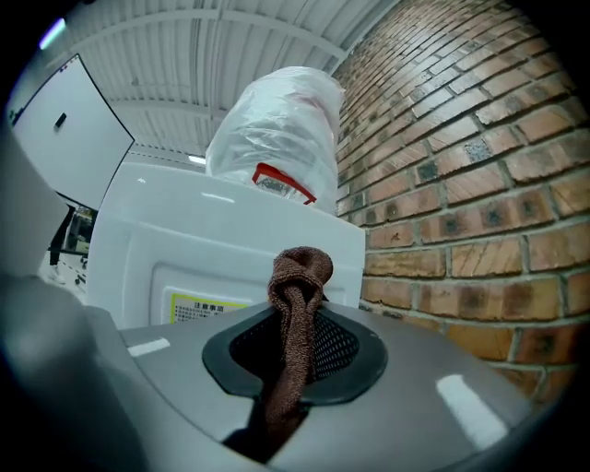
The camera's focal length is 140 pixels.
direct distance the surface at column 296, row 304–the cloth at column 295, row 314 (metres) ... 0.006
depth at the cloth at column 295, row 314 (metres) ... 0.077
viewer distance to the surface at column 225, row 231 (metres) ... 0.099
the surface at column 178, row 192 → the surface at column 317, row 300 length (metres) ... 0.130
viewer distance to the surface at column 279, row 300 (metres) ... 0.084
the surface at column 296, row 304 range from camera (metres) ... 0.080
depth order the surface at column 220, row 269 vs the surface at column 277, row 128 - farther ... surface at column 277, row 128
